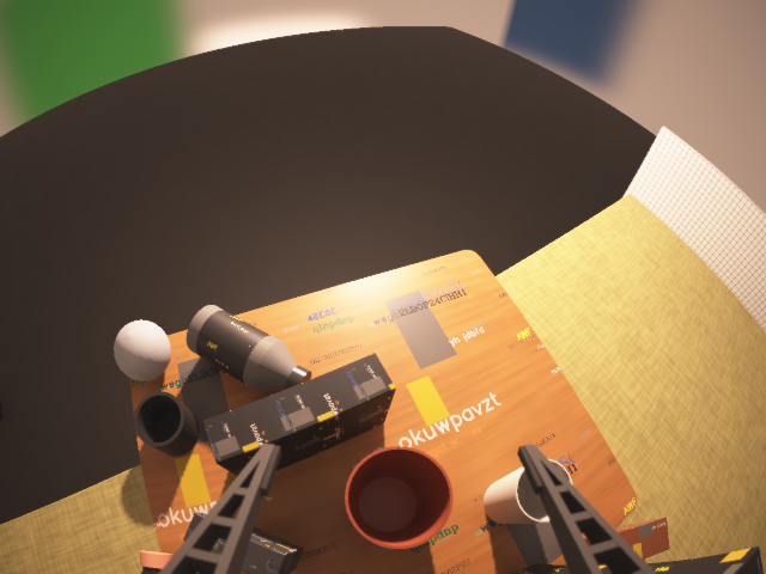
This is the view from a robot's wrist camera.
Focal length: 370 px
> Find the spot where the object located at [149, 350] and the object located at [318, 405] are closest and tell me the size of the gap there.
4.4 inches
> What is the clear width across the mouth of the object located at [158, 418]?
1.9 inches
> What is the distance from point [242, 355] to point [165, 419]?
4.8 inches
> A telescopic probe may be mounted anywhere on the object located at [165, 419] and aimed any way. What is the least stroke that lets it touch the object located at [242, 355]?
2.1 inches
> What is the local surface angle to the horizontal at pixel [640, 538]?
0°
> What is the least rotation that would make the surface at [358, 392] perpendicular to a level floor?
90°
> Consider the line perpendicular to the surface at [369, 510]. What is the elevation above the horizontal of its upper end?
90°
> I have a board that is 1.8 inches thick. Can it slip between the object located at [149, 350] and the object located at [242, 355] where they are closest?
nope
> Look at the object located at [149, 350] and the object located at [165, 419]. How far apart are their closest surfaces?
1.0 inches
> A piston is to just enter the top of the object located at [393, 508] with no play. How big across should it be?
3.0 inches
